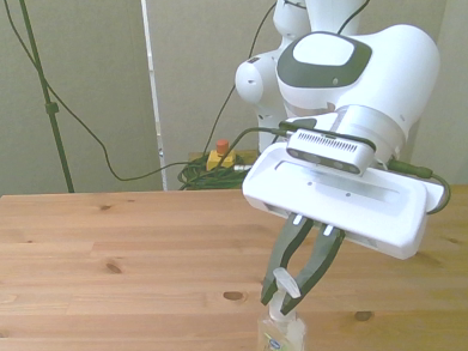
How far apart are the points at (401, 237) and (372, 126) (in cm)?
12.2
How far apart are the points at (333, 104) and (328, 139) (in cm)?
6.1
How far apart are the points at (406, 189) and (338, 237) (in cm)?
7.9
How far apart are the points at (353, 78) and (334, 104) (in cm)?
3.6
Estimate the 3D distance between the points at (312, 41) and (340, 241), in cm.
23.0
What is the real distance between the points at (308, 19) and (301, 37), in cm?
16.4
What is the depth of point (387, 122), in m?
0.484
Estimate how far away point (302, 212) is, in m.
0.498
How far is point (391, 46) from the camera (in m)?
0.513
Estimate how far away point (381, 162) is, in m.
0.481
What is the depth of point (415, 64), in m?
0.500
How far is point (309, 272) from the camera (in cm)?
46.8
